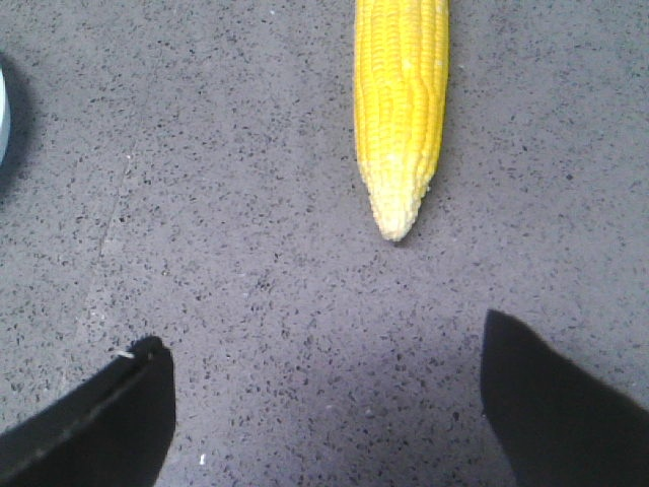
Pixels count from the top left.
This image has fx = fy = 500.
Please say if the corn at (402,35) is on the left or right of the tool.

For the corn, it's right.

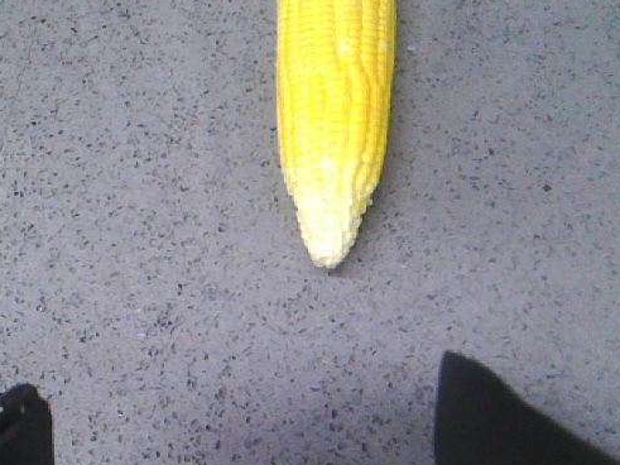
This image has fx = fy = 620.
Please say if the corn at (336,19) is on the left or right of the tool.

For the corn, it's right.

